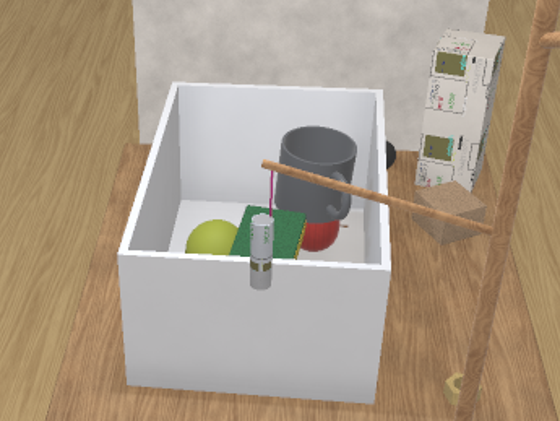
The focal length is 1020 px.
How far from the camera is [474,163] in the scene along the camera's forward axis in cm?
138.8

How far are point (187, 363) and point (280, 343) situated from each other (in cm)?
10.1

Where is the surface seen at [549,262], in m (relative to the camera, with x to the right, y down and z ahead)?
(0.676, 0.135, 2.674)

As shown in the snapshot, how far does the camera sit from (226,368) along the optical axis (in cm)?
104.6

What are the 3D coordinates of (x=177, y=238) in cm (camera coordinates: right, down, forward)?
(-13.0, 3.5, 130.2)

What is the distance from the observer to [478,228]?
808 mm

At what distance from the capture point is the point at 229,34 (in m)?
1.648

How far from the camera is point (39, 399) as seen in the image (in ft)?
7.109

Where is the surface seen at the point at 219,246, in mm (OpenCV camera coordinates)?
(-66, 39, 1122)

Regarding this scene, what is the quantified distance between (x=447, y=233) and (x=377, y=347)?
0.323 m

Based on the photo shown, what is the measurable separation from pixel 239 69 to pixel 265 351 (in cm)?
74.7

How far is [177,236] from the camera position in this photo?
51.39 inches

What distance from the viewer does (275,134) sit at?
1.320 m

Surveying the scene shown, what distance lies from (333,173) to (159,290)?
25.7 centimetres

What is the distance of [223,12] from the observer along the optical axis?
162.8 cm

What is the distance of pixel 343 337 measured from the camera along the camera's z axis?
1.016 meters
